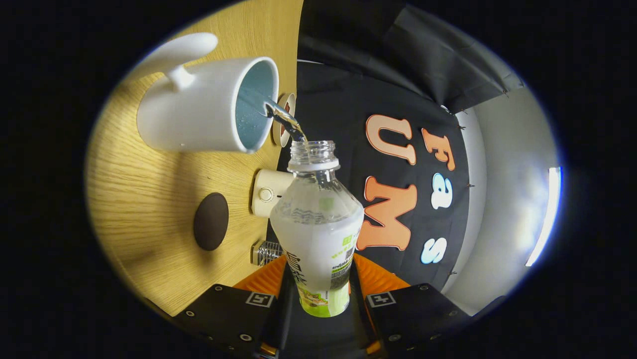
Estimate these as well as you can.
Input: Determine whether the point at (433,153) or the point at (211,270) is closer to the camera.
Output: the point at (211,270)
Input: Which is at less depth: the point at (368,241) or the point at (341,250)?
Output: the point at (341,250)
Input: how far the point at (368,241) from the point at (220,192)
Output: about 59.3 centimeters
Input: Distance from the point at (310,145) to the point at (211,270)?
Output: about 26.4 centimeters
